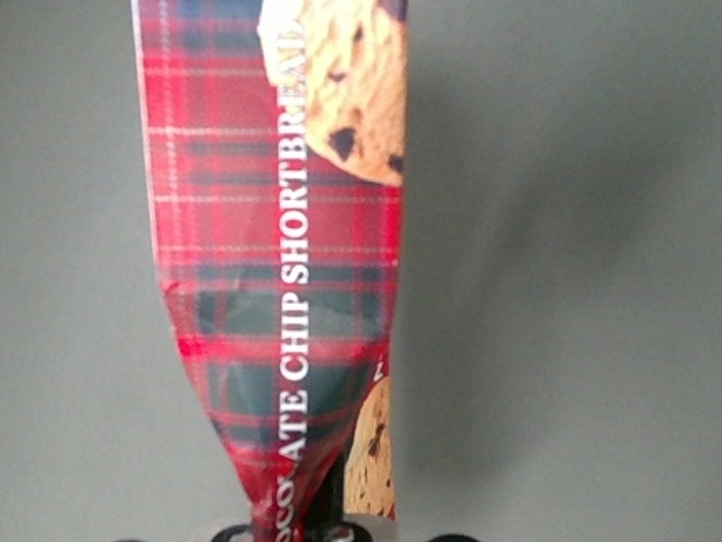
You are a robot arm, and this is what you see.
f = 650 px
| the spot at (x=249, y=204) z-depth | 9.5 centimetres |
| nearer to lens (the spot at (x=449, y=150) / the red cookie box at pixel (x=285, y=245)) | the red cookie box at pixel (x=285, y=245) |
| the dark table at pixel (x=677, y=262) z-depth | 26.7 centimetres |
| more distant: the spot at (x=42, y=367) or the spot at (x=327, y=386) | the spot at (x=42, y=367) |
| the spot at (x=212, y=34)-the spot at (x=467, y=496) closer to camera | the spot at (x=212, y=34) |
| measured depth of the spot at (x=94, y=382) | 30.1 centimetres |
